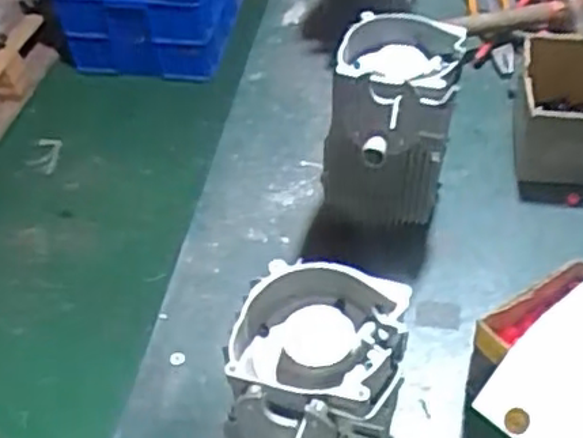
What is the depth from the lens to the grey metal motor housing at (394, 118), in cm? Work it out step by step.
Edge pixels: (408, 13), (366, 225)
True size parallel to the image plane ≈ 22.7 cm
Size in the image = sqrt((408 - 366)^2 + (225 - 13)^2) = 216 px
Focal length ≈ 790 px
Depth = focal length * true size / size in the image = 790 * 22.7 / 216 = 83.0 cm
